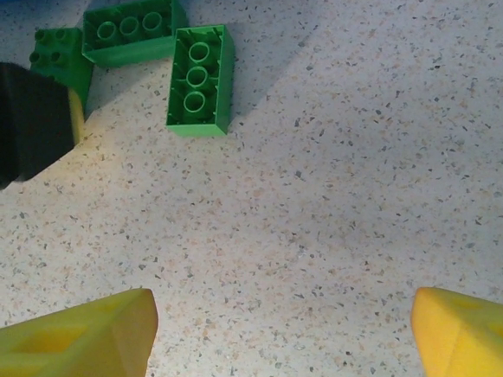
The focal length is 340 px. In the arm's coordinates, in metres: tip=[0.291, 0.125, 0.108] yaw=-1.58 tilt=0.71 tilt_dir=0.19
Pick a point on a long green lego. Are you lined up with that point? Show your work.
Long green lego: at (56, 58)
Going straight down, the gripper lands at: (312, 283)
Gap right in the picture: about -0.164 m
Gap up in the picture: about 0.144 m
Picture right, in the arm's axes = (cos(yaw), sin(yaw)) = (cos(-1.58), sin(-1.58)) = (-0.009, -1.000)
Picture up, in the arm's axes = (-sin(yaw), cos(yaw)) = (1.000, -0.009)
Move = gap right * picture right + gap up * picture up = -0.164 * (-0.009, -1.000) + 0.144 * (1.000, -0.009) = (0.145, 0.163) m
New position = tip + move = (0.291, 0.125) + (0.145, 0.163) = (0.436, 0.288) m
Length of the move = sqrt(0.145^2 + 0.163^2) = 0.218 m
Lined up (within 0.02 m)? 0.218 >= 0.02, so no
